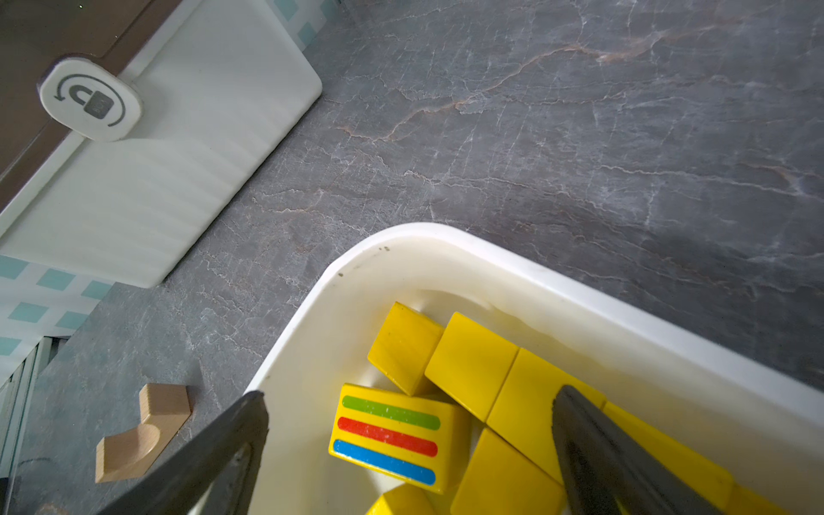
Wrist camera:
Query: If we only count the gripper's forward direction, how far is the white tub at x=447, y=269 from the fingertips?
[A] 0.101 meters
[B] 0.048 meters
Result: [B]
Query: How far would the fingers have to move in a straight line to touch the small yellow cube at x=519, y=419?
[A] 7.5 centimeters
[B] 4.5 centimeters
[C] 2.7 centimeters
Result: [B]
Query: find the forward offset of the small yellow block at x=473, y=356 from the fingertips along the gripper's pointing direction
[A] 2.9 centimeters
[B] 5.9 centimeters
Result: [A]
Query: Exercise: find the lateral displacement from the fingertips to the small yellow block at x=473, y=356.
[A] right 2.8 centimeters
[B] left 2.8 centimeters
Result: [A]
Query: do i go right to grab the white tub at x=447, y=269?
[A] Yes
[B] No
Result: [A]
